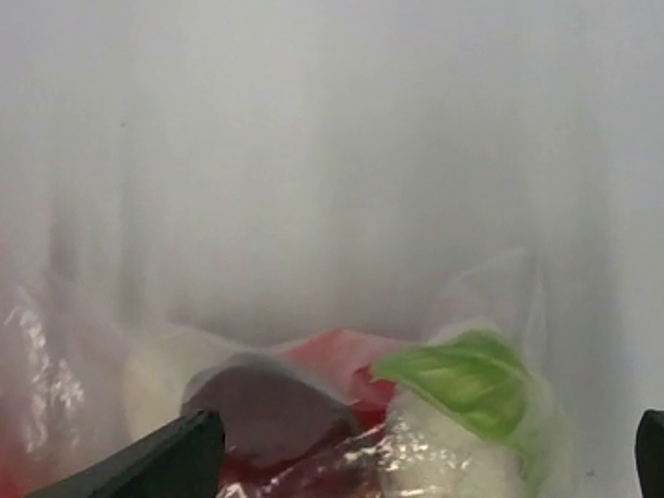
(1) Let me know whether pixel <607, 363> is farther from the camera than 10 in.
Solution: yep
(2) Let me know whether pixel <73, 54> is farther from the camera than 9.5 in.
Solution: yep
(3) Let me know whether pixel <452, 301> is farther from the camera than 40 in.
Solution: nope
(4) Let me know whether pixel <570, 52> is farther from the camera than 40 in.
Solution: nope
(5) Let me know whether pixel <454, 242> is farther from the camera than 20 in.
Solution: nope
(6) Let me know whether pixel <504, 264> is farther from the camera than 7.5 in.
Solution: yep
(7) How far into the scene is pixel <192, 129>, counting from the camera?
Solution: approx. 18.5 in
